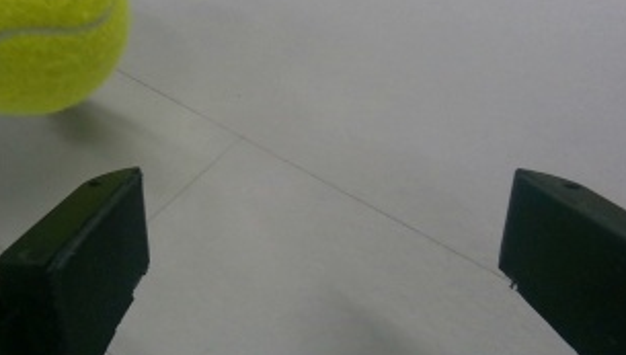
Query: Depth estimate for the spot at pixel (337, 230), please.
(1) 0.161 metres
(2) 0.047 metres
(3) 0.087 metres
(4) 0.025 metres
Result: (1)
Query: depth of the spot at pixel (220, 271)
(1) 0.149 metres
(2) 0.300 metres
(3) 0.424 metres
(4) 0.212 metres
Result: (1)
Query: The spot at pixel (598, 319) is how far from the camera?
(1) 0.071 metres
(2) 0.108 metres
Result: (1)
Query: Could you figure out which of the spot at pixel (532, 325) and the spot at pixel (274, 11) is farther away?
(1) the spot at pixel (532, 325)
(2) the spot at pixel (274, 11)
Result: (2)
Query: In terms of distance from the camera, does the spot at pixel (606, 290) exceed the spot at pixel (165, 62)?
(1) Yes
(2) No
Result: (2)
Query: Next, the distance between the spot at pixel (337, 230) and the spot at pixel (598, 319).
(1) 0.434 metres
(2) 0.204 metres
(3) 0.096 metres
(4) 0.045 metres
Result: (3)
